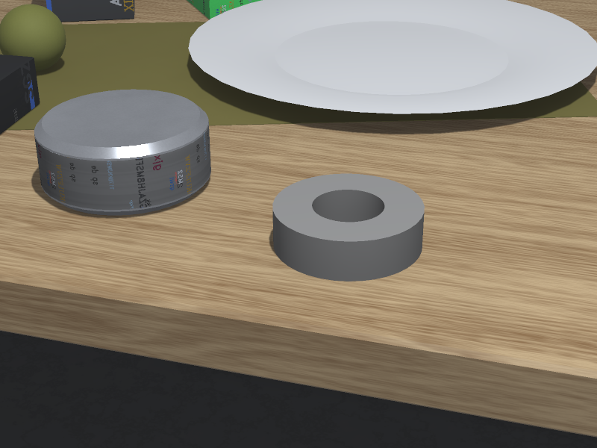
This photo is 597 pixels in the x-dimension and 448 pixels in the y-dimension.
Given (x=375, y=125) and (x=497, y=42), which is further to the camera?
(x=497, y=42)

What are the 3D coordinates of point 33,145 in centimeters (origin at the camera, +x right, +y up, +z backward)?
(-14.5, 4.3, -55.8)

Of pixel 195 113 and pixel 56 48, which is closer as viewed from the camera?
pixel 195 113

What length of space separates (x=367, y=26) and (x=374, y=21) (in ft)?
0.047

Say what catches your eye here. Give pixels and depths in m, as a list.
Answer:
- plate (395, 53): 0.683 m
- can (123, 151): 0.467 m

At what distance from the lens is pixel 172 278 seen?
1.415ft

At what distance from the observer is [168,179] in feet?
1.573

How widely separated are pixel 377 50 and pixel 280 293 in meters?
0.312

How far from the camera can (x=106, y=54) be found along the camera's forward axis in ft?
2.291

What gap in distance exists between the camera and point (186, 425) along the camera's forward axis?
1731 mm

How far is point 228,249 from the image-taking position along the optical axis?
1.488ft

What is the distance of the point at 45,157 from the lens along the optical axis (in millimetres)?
482

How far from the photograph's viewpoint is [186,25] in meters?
0.758

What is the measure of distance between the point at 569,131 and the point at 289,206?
0.670 ft

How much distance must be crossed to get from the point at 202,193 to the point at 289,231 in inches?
3.41

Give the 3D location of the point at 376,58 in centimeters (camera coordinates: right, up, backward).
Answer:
(5.1, 10.9, -67.3)

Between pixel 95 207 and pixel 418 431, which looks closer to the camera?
pixel 95 207

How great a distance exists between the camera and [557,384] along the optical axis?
37.6cm
